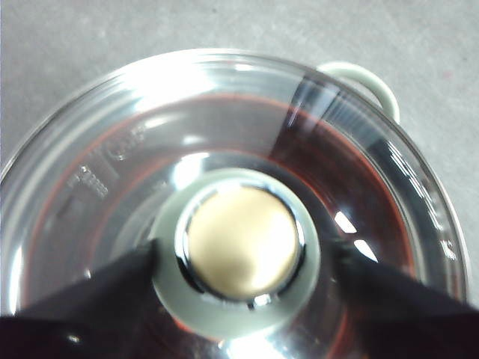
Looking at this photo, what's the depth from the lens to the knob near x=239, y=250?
0.12 meters.
